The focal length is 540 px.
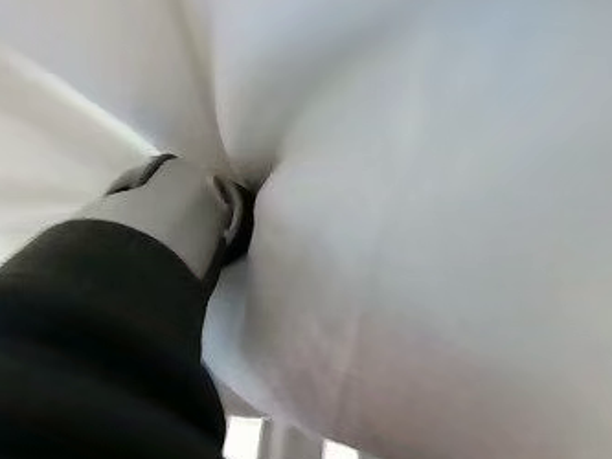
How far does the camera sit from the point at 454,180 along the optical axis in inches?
4.41

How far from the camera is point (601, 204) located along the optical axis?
111 mm

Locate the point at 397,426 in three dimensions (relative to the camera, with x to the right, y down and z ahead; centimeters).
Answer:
(1.9, 4.2, 11.0)

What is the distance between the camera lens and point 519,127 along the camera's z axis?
0.112 metres

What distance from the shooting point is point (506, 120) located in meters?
0.113

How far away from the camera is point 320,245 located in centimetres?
11.2

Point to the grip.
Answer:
(234, 204)

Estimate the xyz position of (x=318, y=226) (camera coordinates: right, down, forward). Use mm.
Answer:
(3, 0, 113)

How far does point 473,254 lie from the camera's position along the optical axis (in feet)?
0.366

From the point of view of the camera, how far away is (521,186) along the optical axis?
0.367ft

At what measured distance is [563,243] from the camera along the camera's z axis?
112 mm
